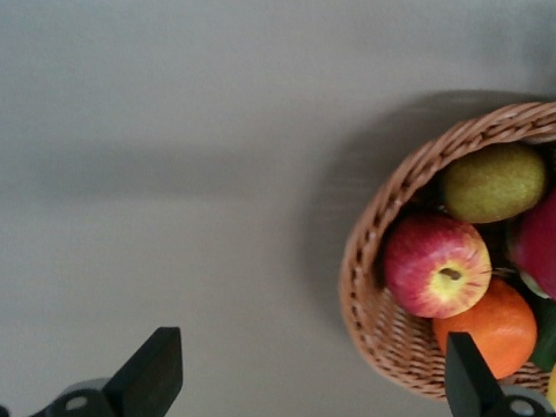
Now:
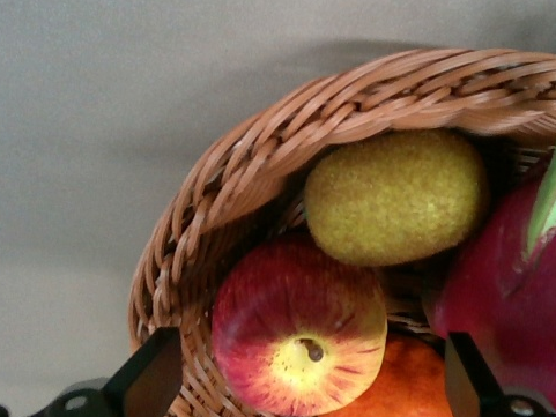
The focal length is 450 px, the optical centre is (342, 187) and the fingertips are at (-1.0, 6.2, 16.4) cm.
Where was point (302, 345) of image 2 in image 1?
[444, 273]
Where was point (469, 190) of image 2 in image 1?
[540, 175]
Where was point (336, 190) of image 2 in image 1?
[471, 180]
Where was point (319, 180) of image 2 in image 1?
[458, 175]
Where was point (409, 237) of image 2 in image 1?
[510, 203]
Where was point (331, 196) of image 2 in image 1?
[467, 184]
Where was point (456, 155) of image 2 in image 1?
[532, 157]
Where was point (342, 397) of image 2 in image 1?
[469, 302]
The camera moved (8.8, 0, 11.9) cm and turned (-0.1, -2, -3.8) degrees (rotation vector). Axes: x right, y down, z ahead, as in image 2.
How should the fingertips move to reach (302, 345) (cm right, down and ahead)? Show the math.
Same point in image 1: (444, 273)
Lens distortion: small
Corrected for the turn = (444, 273) rotated by (0.1, 2, 3.8) degrees = (455, 280)
Disparity in x = 455 - 302 = 153 px
Pixels from centre = 455 - 342 = 113 px
Depth = (focal length * move right - pixels from centre * move ahead) / disparity = (450 * 8.8 - 113 * 11.9) / 153 = (3960 - 1344.7) / 153 = 2615.3 / 153 = 17.1 cm
Right of the camera = (x - centre x) * depth / focal length = (302 - 342) * 17.1 / 450 = -1.5 cm
Down from the camera = (y - centre y) * depth / focal length = (345 - 187) * 17.1 / 450 = 6.0 cm
From the fingertips = (right, down, depth) - fingertips = (-1.5, 6.0, 17.1) - (-1.0, 6.2, 16.4) = (-0.5, -0.2, 0.7) cm
If I closed now, would that point be between the fingertips? maybe
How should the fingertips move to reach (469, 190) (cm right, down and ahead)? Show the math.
Same point in image 1: (540, 175)
Lens distortion: small
Corrected for the turn = (540, 175) rotated by (0.1, 2, 3.8) degrees = (559, 188)
Disparity in x = 559 - 469 = 90 px
Pixels from centre = 559 - 342 = 217 px
Depth = (focal length * move right - pixels from centre * move ahead) / disparity = (450 * 8.8 - 217 * 11.9) / 90 = (3960 - 2582.3) / 90 = 1377.7 / 90 = 15.3 cm
Right of the camera = (x - centre x) * depth / focal length = (469 - 342) * 15.3 / 450 = 4.3 cm
Down from the camera = (y - centre y) * depth / focal length = (190 - 187) * 15.3 / 450 = 0.1 cm
From the fingertips = (right, down, depth) - fingertips = (4.3, 0.1, 15.3) - (-1.0, 6.2, 16.4) = (5.3, -6.1, -1.1) cm
If I closed now, would that point be between the fingertips? no
